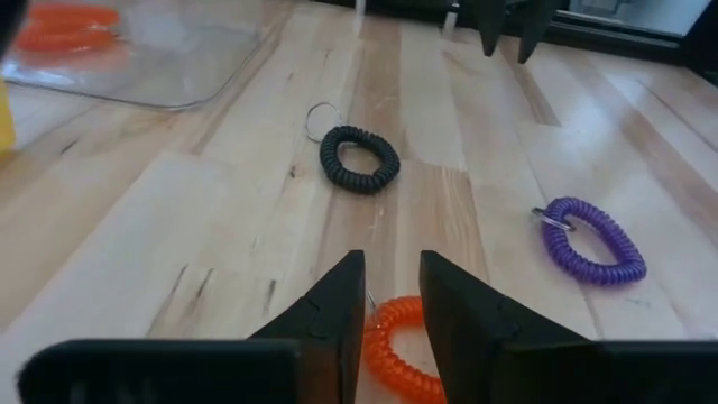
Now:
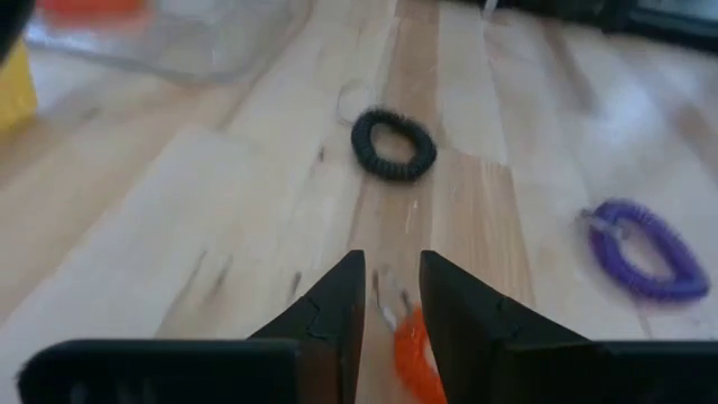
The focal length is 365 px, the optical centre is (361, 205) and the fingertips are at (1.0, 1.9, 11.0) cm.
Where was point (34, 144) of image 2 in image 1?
[16, 176]
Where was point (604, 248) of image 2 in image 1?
[554, 241]
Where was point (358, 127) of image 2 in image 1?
[326, 144]
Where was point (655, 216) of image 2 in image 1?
[598, 211]
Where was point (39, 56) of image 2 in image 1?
[17, 92]
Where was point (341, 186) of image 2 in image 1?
[312, 199]
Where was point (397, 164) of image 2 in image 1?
[363, 176]
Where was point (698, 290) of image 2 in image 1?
[637, 273]
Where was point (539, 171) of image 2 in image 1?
[495, 175]
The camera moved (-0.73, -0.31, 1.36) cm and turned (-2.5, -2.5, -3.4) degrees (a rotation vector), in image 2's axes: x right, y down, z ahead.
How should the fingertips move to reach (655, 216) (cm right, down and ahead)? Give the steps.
In image 1: (598, 211)
Lens distortion: small
Without the rotation = (598, 211) rotated by (2.5, 2.5, 3.4) degrees = (621, 210)
Parallax in x = 621 - 655 = -34 px
Pixels from centre = 621 - 361 = 260 px
Depth = (focal length * move right - pixels from centre * move ahead) / parallax = (365 * (-0.73) - 260 * 1.36) / (-34) = (-266.45 - 353.6) / (-34) = -620.05 / (-34) = 18.2 cm
Right of the camera ≈ 14.9 cm
Down from the camera ≈ 0.5 cm
Offset = (right, down, depth) - fingertips = (14.9, 0.5, 18.2) - (1.0, 1.9, 11.0) = (13.9, -1.4, 7.2) cm
Would closing now pinch that exact spot? no
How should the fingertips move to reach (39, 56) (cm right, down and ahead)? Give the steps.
In image 1: (17, 92)
Lens distortion: small
Without the rotation = (17, 92) rotated by (2.5, 2.5, 3.4) degrees = (48, 60)
Parallax in x = 48 - 39 = 9 px, too small to triangulate
Estimated depth ≈ 20.7 cm
Right of the camera ≈ -18.5 cm
Down from the camera ≈ -8.6 cm
Offset = (right, down, depth) - fingertips = (-18.5, -8.6, 20.7) - (1.0, 1.9, 11.0) = (-19.5, -10.5, 9.7) cm
Would closing now pinch that exact spot? no
